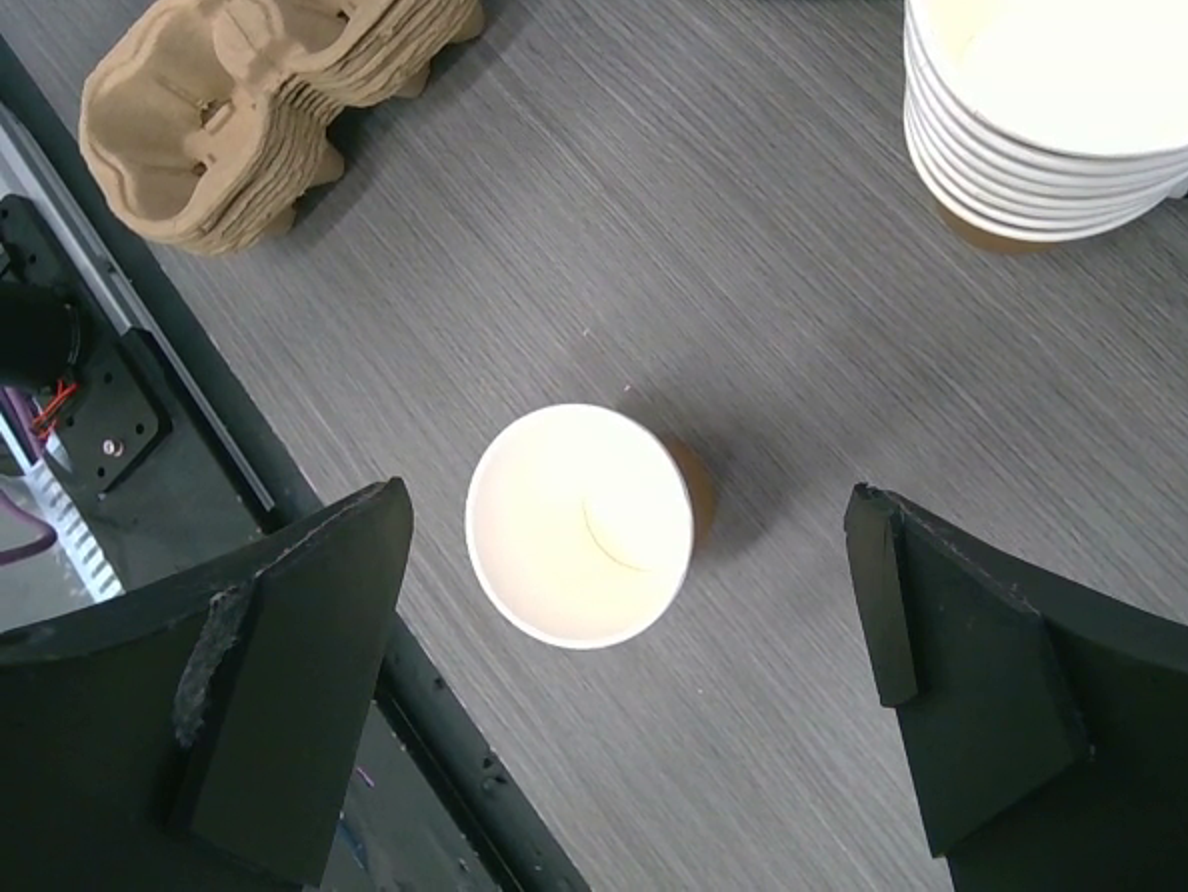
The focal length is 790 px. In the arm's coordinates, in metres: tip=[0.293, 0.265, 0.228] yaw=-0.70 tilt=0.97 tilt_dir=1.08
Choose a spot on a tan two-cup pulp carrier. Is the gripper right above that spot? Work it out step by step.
Tan two-cup pulp carrier: at (211, 107)
Where the gripper would land: (776, 482)
Offset right in the image ≈ -0.284 m
Offset up in the image ≈ 0.191 m
Image right, in the arm's axes = (cos(yaw), sin(yaw)) = (cos(-0.70), sin(-0.70)) = (0.765, -0.644)
Image up, in the arm's axes = (-sin(yaw), cos(yaw)) = (0.644, 0.765)
Move = offset right × image right + offset up × image up = -0.284 × (0.765, -0.644) + 0.191 × (0.644, 0.765) = (-0.094, 0.329) m
Target = tip + move = (0.293, 0.265) + (-0.094, 0.329) = (0.199, 0.594) m
Distance to move = √((-0.094)² + 0.329²) = 0.342 m
Lined up (within 0.02 m)? 0.342 ≥ 0.02, so no
